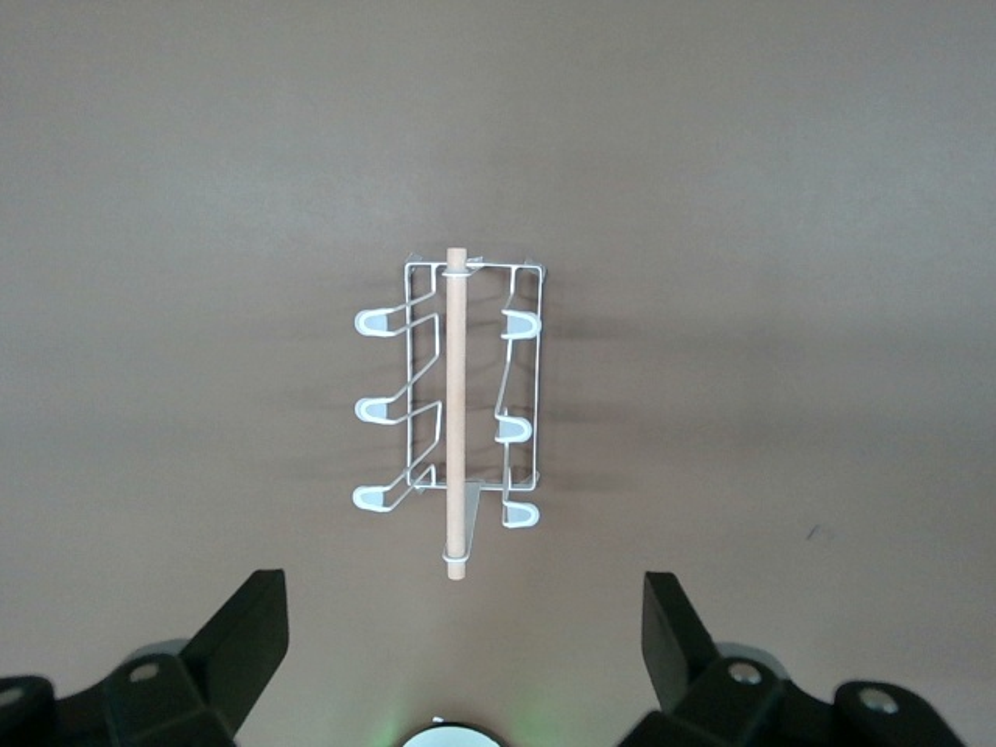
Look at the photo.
### Please say whether the cup holder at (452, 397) lies to the right of the robot's hand.
No

### With 10 cm more along my pointing direction, would I still be short of the cup holder?
Yes

